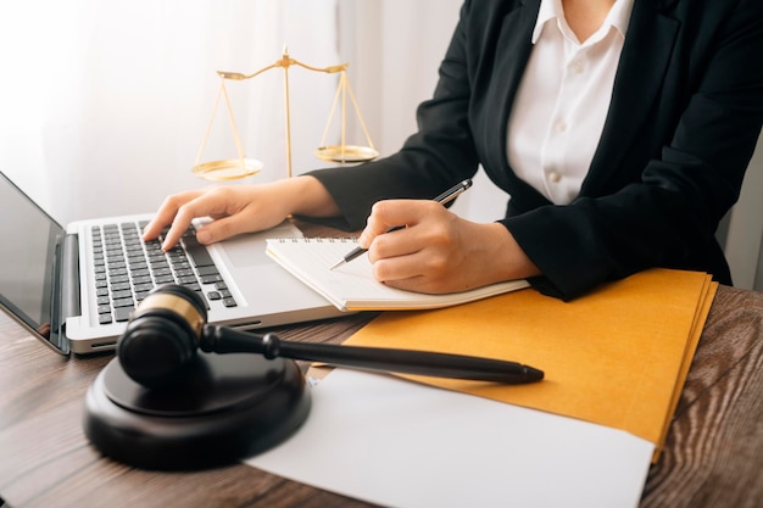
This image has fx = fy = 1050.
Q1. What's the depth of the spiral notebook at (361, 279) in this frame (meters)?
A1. 0.813 meters

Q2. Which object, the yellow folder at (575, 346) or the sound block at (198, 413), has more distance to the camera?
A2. the yellow folder

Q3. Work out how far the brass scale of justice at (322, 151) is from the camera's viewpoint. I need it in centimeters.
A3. 122.3 centimeters

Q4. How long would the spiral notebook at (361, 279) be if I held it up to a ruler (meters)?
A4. 0.201 meters

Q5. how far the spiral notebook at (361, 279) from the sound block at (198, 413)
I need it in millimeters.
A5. 229 millimeters

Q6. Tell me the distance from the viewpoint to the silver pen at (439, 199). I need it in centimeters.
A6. 87.1 centimeters

